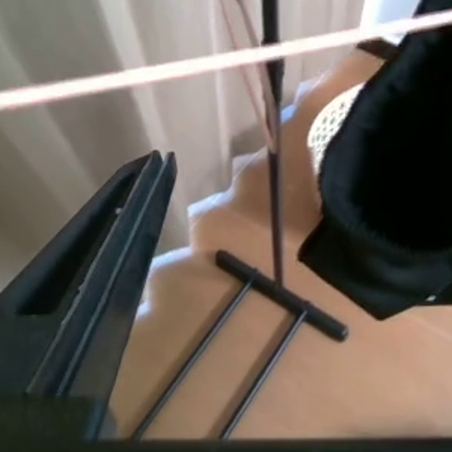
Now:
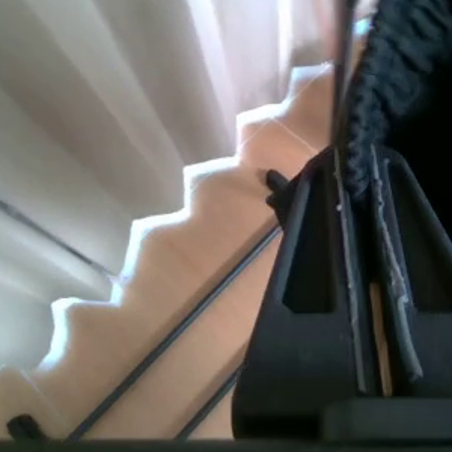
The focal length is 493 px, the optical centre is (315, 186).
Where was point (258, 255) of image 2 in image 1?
[218, 334]
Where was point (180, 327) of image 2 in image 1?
[149, 419]
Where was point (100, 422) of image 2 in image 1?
out of view
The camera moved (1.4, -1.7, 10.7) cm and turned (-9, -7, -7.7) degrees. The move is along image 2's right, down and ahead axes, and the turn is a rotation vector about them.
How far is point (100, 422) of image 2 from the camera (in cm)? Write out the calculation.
Same point in image 1: out of view, so can't triangulate
Depth ≈ 97.2 cm
